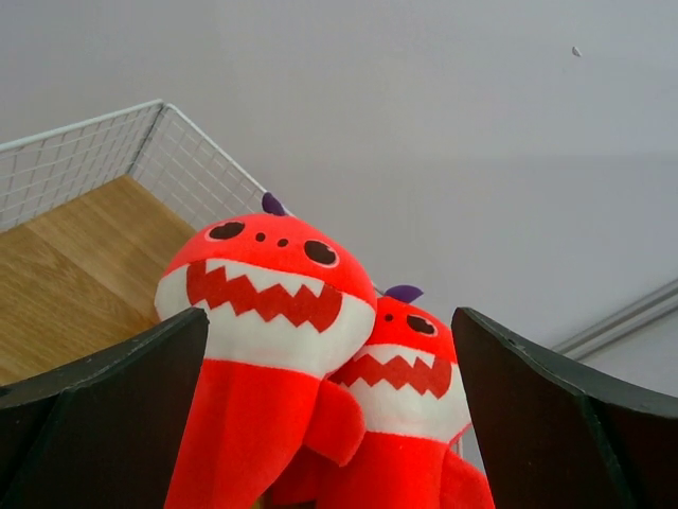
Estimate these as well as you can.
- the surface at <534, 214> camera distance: 54.3 cm.
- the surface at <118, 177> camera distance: 31.3 cm.
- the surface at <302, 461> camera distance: 23.4 cm.
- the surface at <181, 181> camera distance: 32.1 cm.
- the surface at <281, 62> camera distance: 45.5 cm.
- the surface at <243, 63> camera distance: 45.7 cm.
